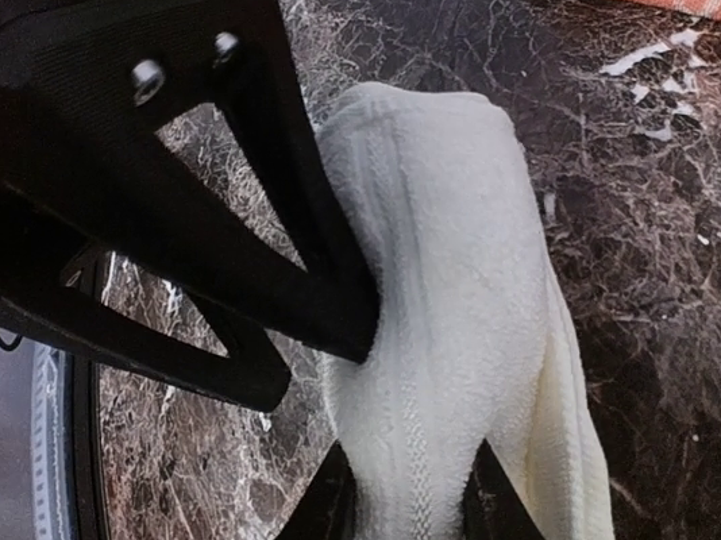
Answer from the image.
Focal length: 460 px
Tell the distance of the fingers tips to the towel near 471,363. roughly 32 millimeters
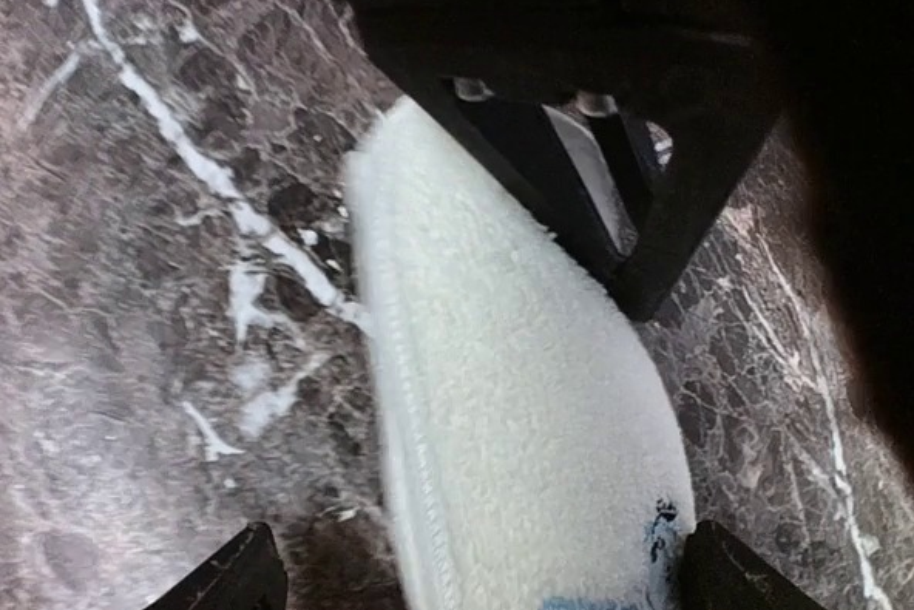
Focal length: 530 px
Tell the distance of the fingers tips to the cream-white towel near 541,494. roughly 22 millimeters
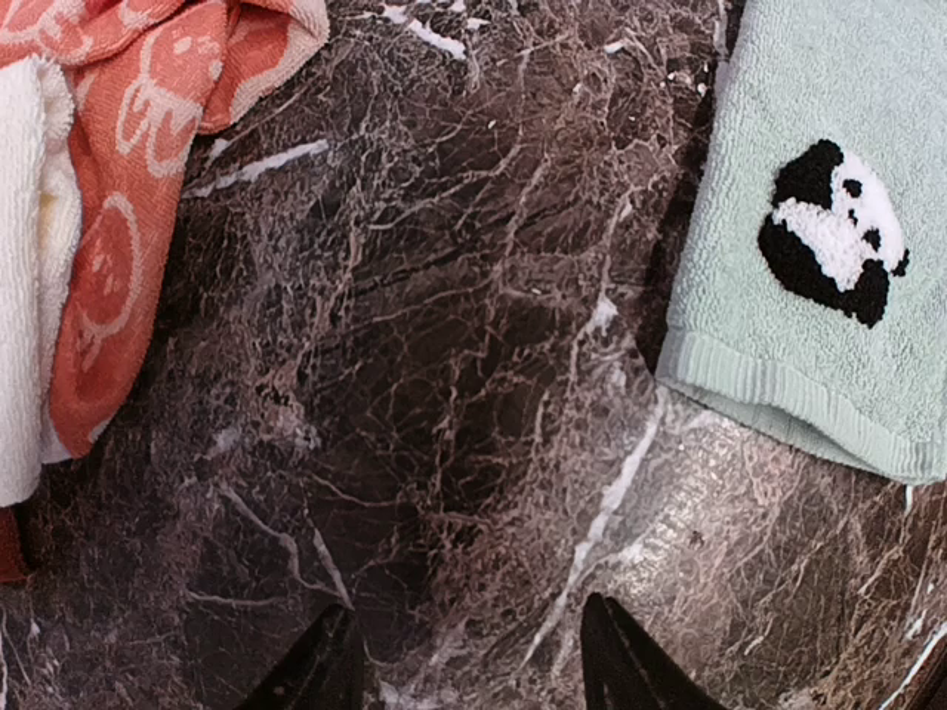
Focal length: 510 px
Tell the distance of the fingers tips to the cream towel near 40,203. roughly 152 millimeters
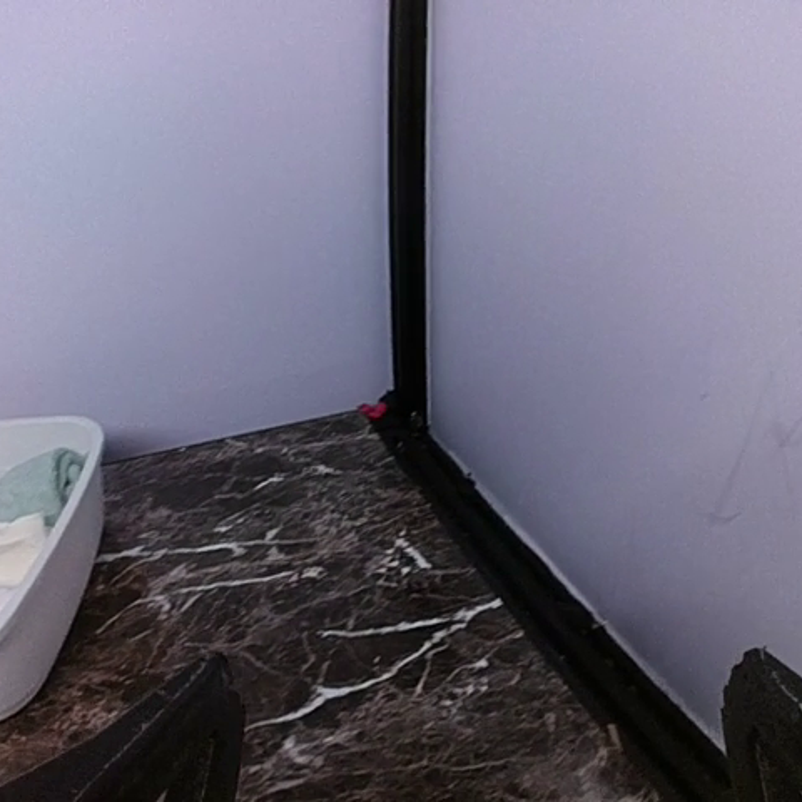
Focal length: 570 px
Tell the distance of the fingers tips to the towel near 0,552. roughly 392 millimeters
